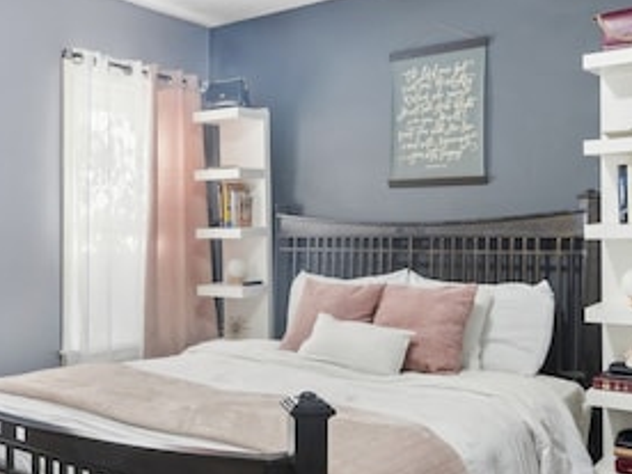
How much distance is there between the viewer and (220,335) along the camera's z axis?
14.3ft

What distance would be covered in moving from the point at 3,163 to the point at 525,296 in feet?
7.77

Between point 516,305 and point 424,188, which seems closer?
point 516,305

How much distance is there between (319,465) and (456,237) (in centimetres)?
241

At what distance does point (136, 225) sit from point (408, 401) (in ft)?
6.19

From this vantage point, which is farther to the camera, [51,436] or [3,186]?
[3,186]

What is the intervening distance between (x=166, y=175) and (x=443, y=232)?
1474mm

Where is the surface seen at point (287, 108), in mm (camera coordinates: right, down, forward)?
(-180, -729, 4285)

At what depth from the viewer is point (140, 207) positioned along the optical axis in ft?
12.6

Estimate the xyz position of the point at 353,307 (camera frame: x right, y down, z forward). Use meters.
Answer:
(0.15, 0.32, 3.37)

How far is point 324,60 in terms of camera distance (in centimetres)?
416

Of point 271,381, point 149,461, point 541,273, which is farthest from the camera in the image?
point 541,273

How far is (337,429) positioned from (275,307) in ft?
6.92

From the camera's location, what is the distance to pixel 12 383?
2444mm

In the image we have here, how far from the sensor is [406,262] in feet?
12.5

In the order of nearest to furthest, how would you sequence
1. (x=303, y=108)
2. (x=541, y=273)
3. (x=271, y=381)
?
(x=271, y=381), (x=541, y=273), (x=303, y=108)

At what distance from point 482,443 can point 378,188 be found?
6.24 feet

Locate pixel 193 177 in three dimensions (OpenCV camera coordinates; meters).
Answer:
(-0.70, -0.33, 4.13)

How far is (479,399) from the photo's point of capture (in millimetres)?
2633

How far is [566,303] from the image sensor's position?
11.1ft

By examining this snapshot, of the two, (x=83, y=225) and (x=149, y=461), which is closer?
(x=149, y=461)

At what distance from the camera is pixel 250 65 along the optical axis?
4.43m

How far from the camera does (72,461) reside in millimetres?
1659
